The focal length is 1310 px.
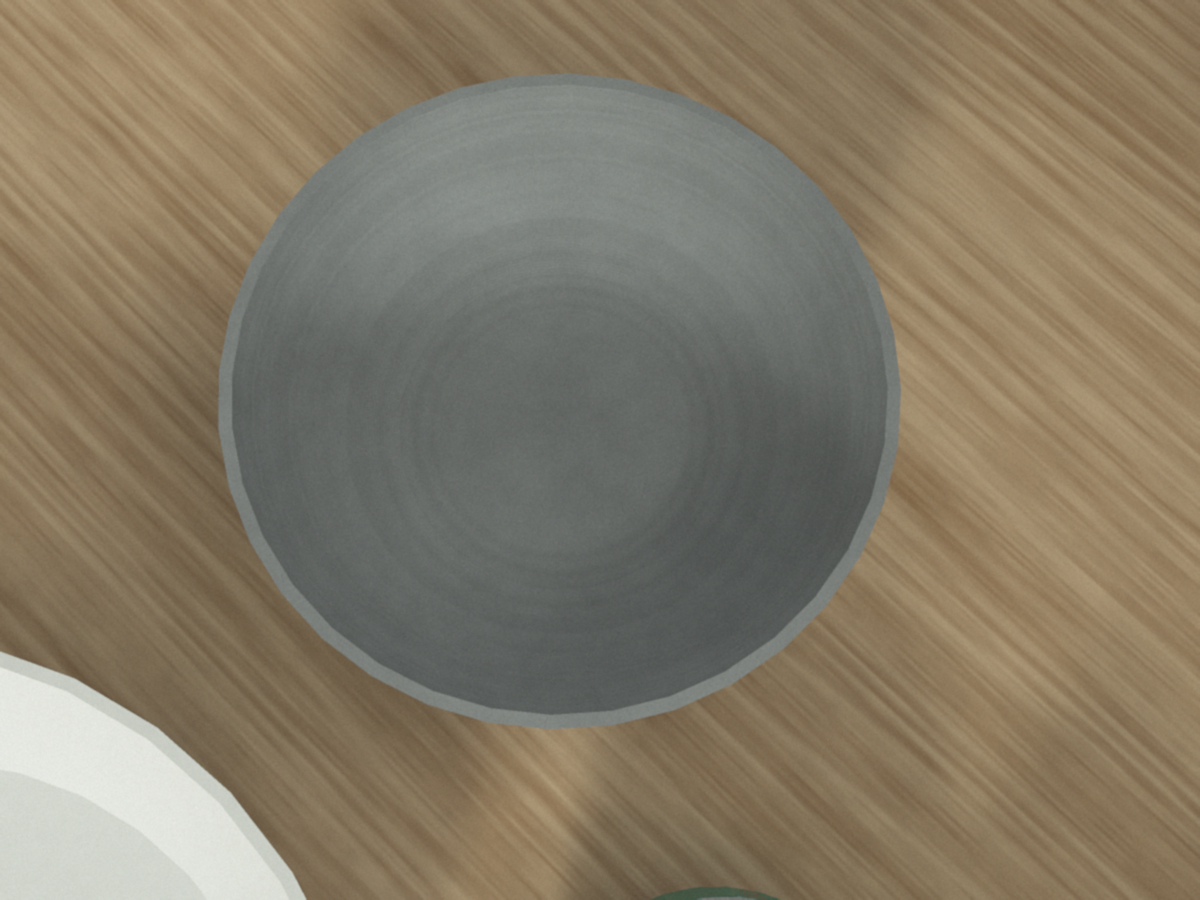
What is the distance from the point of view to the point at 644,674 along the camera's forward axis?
29.4cm

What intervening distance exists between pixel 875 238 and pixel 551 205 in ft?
0.290

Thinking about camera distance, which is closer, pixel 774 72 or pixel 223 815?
pixel 223 815

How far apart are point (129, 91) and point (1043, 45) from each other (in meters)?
0.254

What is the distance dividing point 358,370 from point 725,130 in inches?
4.23

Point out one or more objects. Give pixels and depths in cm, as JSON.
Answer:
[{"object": "bowl", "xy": [559, 401], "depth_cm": 33.7}]

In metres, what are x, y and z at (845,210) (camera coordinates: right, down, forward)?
(0.067, -0.065, 0.355)

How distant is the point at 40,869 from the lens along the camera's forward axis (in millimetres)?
307

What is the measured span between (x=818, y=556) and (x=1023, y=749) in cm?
7.8

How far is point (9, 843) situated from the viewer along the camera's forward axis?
309mm

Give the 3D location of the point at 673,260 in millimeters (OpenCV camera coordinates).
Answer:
(19, -49, 338)

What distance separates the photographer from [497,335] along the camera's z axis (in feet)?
1.118

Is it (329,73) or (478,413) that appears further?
(329,73)

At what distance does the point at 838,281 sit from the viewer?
30.9 cm

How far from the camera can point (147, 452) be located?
336 millimetres

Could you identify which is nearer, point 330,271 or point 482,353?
point 330,271

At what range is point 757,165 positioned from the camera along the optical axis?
31.3cm

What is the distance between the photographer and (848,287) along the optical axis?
0.307m
